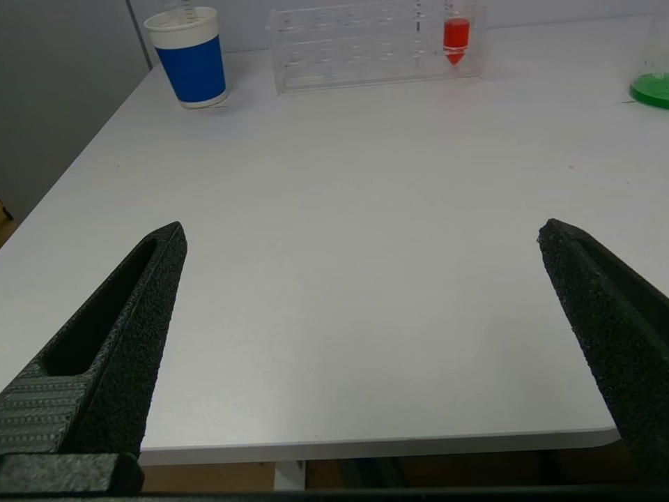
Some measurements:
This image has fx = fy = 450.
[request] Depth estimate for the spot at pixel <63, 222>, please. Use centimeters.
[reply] Approx. 37.5 cm.
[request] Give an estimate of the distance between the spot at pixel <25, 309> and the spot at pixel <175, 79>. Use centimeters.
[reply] Approx. 30.3 cm.
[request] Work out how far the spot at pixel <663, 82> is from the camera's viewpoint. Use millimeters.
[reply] Approx. 417 mm.
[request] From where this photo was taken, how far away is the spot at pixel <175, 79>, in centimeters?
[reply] Approx. 49.6 cm.
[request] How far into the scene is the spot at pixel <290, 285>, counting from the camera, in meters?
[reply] Approx. 0.294 m.
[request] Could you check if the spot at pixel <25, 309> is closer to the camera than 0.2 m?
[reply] Nope.
